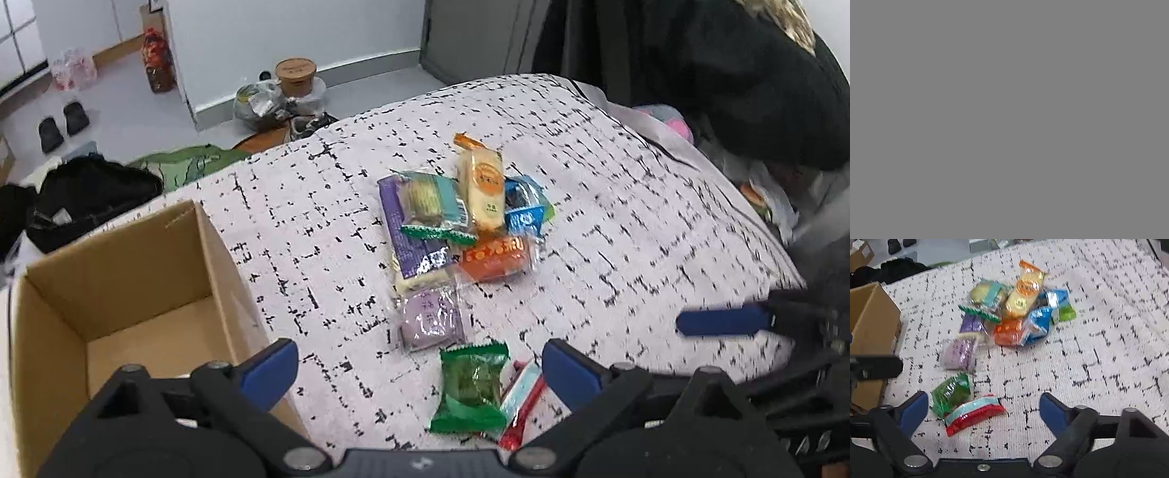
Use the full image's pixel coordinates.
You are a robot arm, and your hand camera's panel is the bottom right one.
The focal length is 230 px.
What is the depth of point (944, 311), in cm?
40.0
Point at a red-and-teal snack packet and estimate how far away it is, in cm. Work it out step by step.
Location: (974, 414)
Edge pixels: (945, 425), (998, 401)
Size in pixels = sqrt((998 - 945)^2 + (425 - 401)^2) = 58 px
Real size: about 6.8 cm
Distance from the camera = focal length * real size / size in pixels = 230 * 6.8 / 58 = 27.0 cm
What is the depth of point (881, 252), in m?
1.876
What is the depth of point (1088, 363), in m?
0.261
